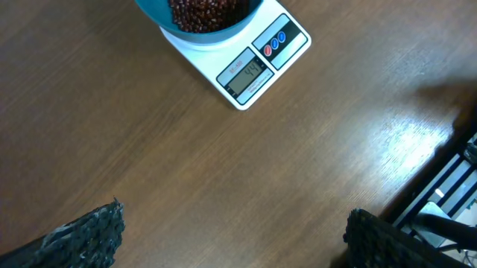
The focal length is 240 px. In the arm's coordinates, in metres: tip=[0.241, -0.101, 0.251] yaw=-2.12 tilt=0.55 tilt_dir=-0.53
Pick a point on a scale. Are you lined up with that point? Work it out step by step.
Scale: at (246, 60)
Spot straight below the gripper: (240, 174)
Gap right in the image ≈ 0.008 m
Gap up in the image ≈ 0.165 m
Image right, in the arm's axes = (cos(yaw), sin(yaw)) = (cos(-2.12), sin(-2.12)) = (-0.522, -0.853)
Image up, in the arm's axes = (-sin(yaw), cos(yaw)) = (0.853, -0.522)
Move = gap right · image right + gap up · image up = 0.008 · (-0.522, -0.853) + 0.165 · (0.853, -0.522) = (0.137, -0.093) m
New position = tip + move = (0.241, -0.101) + (0.137, -0.093) = (0.378, -0.194) m
Length of the move = √(0.137² + (-0.093)²) = 0.166 m
Lined up (within 0.02 m)? 0.166 ≥ 0.02, so no
